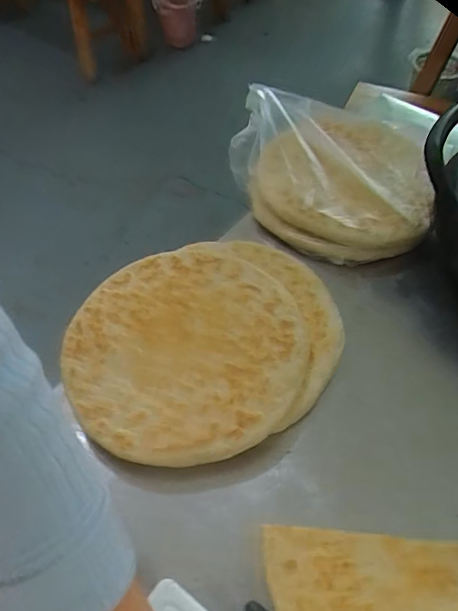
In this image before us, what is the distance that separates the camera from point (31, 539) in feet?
0.83

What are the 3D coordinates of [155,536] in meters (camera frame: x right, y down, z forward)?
(-0.068, 0.215, 0.453)

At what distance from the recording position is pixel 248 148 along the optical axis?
66.3 centimetres

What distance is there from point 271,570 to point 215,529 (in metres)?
0.07

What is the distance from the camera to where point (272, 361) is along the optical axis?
19.69 inches

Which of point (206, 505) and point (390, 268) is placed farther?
point (390, 268)

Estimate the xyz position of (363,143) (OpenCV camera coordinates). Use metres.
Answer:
(0.186, -0.224, 0.671)

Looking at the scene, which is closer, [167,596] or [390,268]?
[167,596]

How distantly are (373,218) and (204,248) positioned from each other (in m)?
0.21

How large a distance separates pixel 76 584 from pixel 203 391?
0.24m

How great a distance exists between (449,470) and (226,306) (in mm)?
274

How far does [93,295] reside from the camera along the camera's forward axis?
1.802 feet

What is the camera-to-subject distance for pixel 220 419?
0.47m

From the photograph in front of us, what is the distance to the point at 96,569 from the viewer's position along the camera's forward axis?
27.9 centimetres

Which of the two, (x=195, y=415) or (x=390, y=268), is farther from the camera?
(x=390, y=268)

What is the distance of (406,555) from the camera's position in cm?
41.0

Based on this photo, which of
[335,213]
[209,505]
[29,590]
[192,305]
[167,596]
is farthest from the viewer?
[335,213]

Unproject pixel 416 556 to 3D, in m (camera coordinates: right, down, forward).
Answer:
(0.158, 0.211, 0.409)

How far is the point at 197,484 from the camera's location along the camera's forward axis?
1.586ft

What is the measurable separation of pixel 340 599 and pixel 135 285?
36.5 centimetres

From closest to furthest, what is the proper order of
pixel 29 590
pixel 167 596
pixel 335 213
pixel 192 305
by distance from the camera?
pixel 29 590
pixel 167 596
pixel 192 305
pixel 335 213

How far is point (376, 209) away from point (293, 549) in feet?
1.26

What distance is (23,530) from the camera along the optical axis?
25.1 centimetres
